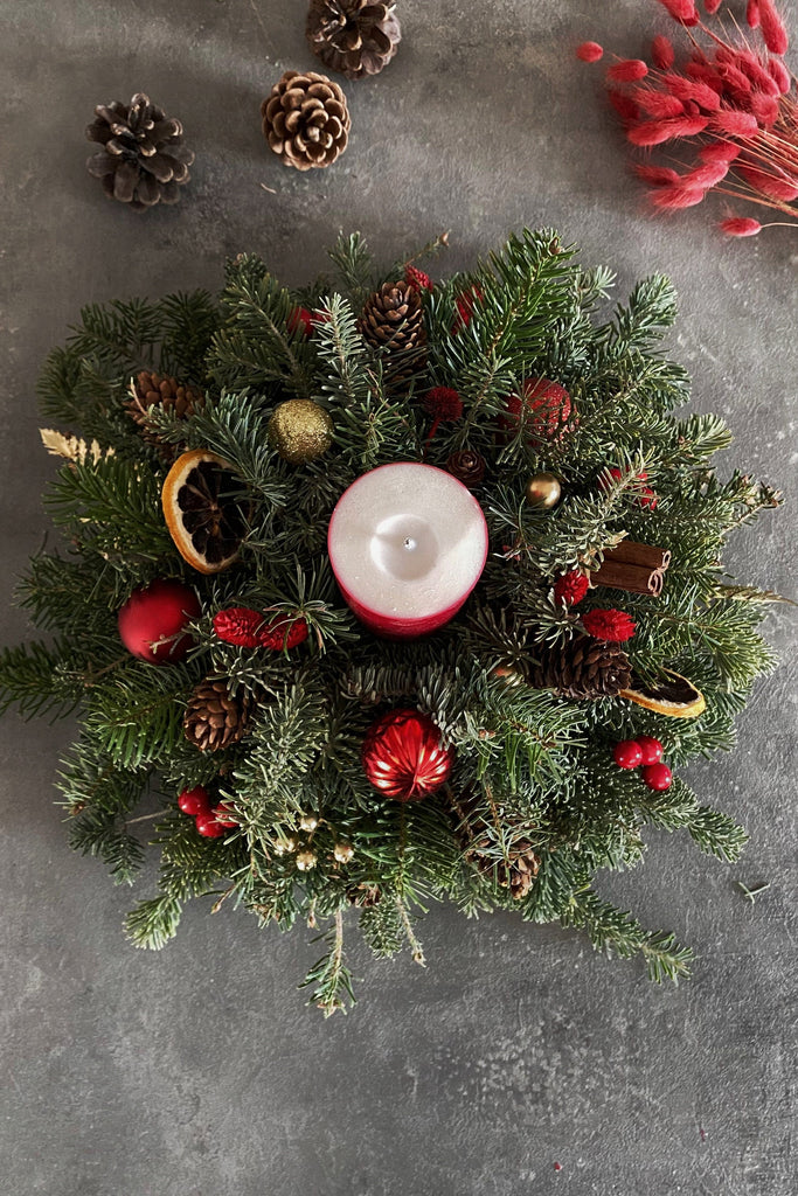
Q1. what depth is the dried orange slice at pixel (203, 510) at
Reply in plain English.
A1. Somewhere near 45cm.

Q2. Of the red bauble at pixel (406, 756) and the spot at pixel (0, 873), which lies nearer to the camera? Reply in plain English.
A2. The red bauble at pixel (406, 756) sits closer.

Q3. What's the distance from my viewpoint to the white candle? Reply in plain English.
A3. The depth is 41cm.

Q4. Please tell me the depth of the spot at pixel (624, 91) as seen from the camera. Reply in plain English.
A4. The spot at pixel (624, 91) sits about 63cm away.

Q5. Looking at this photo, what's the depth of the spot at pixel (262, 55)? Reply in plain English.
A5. It's 62cm away.

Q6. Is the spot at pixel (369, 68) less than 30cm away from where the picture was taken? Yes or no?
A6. No.

